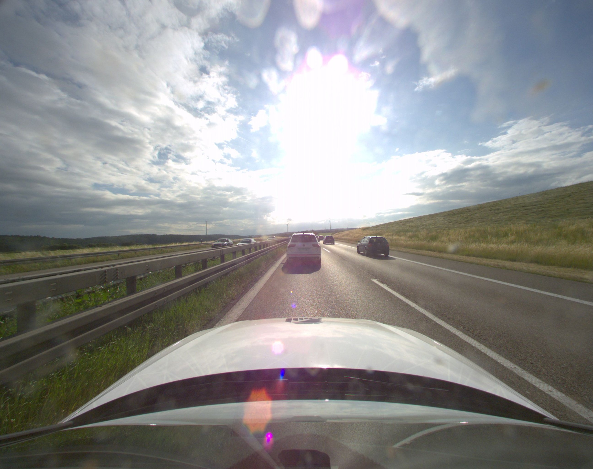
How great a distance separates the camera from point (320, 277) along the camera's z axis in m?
7.84

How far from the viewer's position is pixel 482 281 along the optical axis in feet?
23.2

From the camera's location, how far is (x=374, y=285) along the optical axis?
6499 mm

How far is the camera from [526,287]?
629 cm

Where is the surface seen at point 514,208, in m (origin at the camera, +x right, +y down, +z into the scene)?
(50.53, -5.83, 52.35)

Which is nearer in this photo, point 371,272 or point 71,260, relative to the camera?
point 371,272

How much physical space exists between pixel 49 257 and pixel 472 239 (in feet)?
120

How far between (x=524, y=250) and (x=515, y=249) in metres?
0.83

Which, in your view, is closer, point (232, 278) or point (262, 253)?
point (232, 278)

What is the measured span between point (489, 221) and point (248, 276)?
167 feet

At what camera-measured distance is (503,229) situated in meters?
26.9

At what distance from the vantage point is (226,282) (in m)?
6.08

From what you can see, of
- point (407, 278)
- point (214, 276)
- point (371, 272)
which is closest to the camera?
point (214, 276)

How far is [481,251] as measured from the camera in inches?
614

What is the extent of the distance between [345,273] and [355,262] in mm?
3740

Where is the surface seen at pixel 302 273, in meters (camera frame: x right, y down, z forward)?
(0.06, 1.60, 8.87)

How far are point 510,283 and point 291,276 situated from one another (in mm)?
6828

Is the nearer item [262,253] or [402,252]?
[262,253]

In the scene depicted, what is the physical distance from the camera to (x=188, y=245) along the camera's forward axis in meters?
31.9

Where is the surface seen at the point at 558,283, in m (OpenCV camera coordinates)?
(8.00, 1.54, 6.90)

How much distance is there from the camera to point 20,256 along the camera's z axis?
14.1m

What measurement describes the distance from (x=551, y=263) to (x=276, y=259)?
14233mm

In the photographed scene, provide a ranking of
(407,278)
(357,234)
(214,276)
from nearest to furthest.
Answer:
1. (214,276)
2. (407,278)
3. (357,234)
